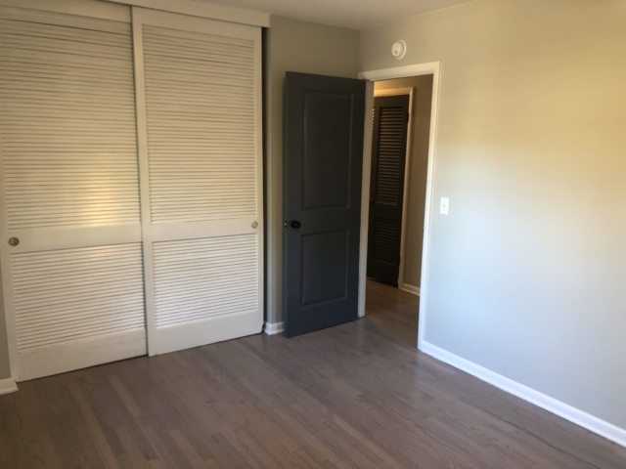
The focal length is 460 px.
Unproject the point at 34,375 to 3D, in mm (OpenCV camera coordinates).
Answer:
(-1779, 904, 2961)

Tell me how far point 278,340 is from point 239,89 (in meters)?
1.95

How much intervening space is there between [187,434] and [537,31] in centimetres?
296

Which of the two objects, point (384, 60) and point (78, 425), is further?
point (384, 60)

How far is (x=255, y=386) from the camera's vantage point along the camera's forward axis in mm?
2979

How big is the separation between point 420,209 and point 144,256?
2.90 m

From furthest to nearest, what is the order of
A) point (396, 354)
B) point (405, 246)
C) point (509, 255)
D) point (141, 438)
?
1. point (405, 246)
2. point (396, 354)
3. point (509, 255)
4. point (141, 438)

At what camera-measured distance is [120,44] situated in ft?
9.70

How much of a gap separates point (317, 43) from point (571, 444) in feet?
10.4

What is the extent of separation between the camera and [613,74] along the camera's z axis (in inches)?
92.1

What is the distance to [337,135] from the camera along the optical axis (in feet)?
12.1

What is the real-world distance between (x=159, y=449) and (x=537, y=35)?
304 centimetres

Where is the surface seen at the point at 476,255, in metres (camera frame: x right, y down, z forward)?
(1.09, 0.14, 3.09)

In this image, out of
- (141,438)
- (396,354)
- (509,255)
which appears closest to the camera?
(141,438)

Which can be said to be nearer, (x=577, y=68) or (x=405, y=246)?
(x=577, y=68)

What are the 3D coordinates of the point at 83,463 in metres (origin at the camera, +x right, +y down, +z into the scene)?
(-1.10, 1.10, 2.23)

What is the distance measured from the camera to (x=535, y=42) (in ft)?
8.70

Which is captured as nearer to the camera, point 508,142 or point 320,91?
point 508,142

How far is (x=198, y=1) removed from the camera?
3.09 m

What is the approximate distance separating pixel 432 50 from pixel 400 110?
5.55ft

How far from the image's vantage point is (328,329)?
393 centimetres

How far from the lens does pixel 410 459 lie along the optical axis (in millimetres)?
2305

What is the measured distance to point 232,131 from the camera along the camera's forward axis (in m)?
3.43
